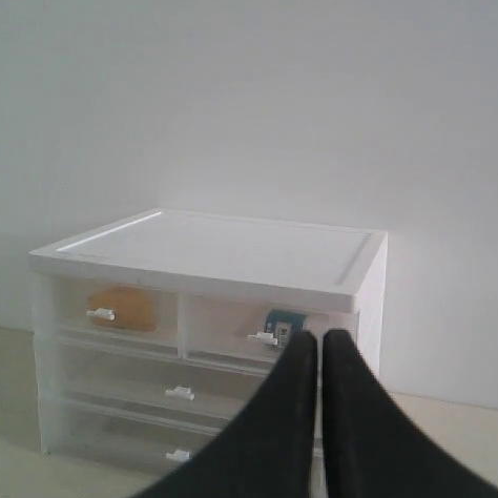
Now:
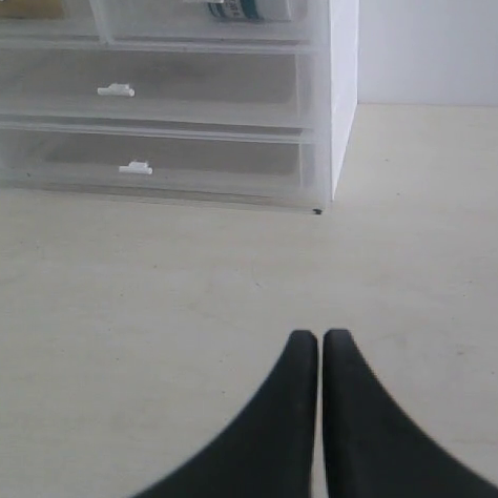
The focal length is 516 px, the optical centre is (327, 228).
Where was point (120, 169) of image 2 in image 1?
[166, 456]
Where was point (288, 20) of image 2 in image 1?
hidden
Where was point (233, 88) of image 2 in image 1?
hidden
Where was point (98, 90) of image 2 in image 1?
[166, 392]
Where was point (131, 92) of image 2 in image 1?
[192, 397]
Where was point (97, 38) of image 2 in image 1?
[175, 350]
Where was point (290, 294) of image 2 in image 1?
out of view
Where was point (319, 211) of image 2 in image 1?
out of view
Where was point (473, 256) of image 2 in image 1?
out of view
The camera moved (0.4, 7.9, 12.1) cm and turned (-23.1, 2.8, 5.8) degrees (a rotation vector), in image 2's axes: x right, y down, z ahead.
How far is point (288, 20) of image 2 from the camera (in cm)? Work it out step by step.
Same point in image 1: hidden, so can't triangulate
Depth ≈ 39.4 cm
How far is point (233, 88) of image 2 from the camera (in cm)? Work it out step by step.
Same point in image 1: hidden, so can't triangulate
Depth ≈ 43.8 cm
